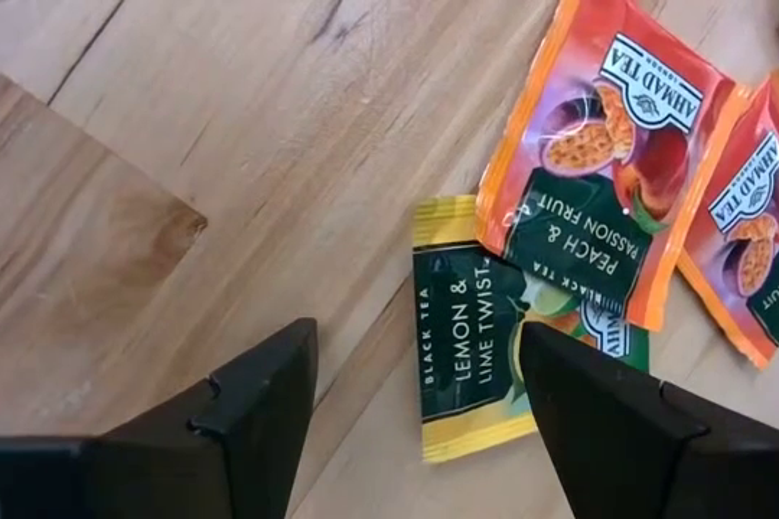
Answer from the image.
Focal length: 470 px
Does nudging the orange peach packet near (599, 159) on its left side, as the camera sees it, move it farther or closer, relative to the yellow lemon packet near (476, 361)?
farther
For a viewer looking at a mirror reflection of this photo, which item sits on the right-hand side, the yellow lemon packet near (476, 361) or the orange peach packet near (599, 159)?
the yellow lemon packet
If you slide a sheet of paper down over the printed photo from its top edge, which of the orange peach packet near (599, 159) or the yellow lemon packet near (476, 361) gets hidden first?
the orange peach packet
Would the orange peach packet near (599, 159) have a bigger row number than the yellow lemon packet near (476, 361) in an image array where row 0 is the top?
no
